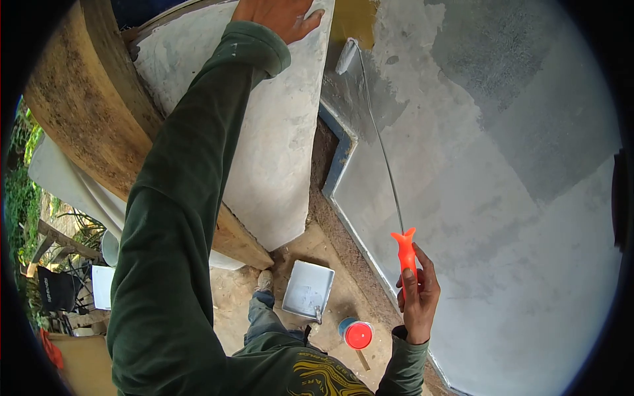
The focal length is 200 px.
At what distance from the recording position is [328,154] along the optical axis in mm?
806

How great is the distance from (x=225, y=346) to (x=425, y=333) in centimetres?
138.0

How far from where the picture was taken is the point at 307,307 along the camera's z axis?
118.2cm

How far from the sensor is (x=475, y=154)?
28.1 centimetres

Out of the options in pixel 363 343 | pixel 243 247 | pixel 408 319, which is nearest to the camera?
pixel 408 319

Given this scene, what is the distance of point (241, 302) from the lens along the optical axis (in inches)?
45.35

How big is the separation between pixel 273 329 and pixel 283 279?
2.125ft

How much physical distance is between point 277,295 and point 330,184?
805 millimetres

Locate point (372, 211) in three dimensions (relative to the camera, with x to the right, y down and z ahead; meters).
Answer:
(0.199, 0.041, 0.701)

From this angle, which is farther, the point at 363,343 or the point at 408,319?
the point at 363,343

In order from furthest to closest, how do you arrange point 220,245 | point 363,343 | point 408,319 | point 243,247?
point 363,343 → point 243,247 → point 220,245 → point 408,319

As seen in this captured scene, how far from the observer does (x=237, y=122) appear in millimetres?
216

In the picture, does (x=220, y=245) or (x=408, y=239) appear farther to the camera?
(x=220, y=245)

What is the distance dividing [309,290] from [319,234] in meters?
0.394

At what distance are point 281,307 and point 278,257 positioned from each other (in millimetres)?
342

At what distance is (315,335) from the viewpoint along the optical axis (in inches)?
44.26

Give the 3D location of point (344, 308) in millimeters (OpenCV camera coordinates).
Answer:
(189, 731, 1232)

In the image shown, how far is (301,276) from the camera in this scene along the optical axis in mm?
1247

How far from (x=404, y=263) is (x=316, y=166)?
0.740 metres

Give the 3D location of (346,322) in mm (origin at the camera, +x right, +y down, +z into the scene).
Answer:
(199, 818, 1178)

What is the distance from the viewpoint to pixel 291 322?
1.176m

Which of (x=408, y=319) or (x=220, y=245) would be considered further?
(x=220, y=245)

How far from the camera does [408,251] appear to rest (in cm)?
31.8
